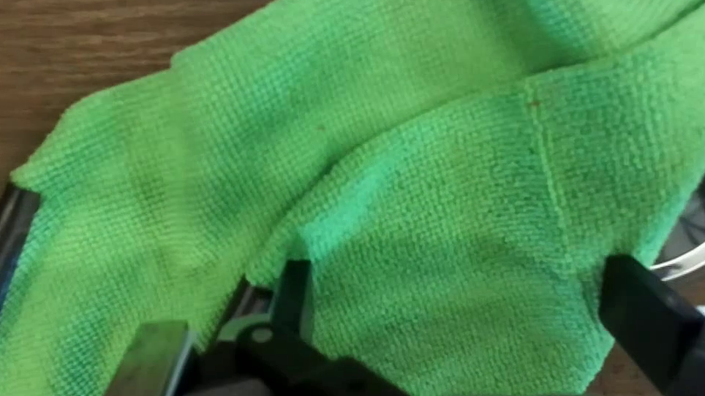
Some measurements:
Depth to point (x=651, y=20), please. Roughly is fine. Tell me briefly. Along the camera's viewing axis, point (x=651, y=20) is 132mm out.
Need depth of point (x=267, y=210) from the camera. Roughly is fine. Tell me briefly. The distance between the lens and point (x=267, y=210) is 154mm.
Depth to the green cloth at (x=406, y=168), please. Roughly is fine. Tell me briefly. The depth at the green cloth at (x=406, y=168) is 148mm.
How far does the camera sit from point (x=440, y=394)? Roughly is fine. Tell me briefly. The depth of point (x=440, y=394) is 161mm.
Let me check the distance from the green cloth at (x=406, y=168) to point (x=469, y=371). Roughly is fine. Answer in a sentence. Point (x=469, y=371) lies at a distance from the green cloth at (x=406, y=168) of about 65mm.
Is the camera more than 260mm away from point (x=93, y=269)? Nope
